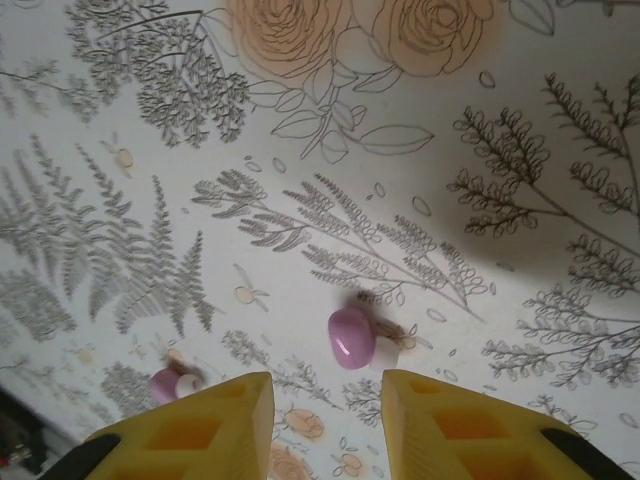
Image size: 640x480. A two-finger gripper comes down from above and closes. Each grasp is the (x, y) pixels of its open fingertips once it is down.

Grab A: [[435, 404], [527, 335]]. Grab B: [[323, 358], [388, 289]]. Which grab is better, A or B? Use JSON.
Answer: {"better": "B", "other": "misses"}

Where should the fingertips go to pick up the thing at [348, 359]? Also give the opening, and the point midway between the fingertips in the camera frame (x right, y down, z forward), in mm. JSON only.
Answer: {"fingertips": [[330, 358], [400, 307]], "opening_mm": 38, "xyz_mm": [14, 33, 136]}

